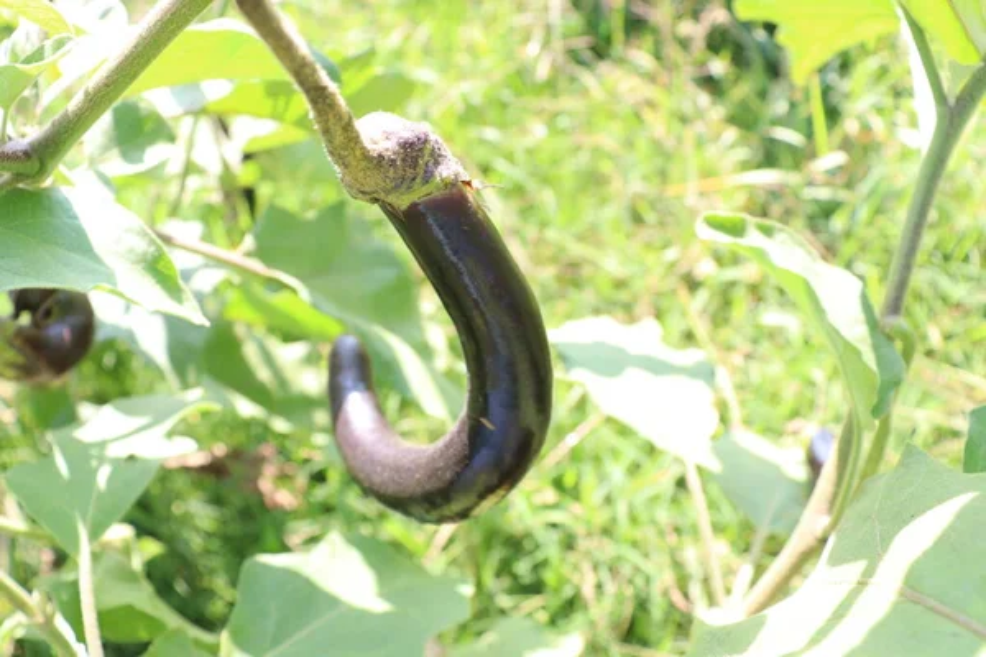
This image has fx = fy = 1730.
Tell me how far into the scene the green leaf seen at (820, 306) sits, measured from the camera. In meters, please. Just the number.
0.731

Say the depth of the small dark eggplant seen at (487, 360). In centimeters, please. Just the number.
73.8

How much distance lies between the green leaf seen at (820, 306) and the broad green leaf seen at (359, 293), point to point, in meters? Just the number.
0.353

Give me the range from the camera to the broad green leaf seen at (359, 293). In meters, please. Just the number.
1.010

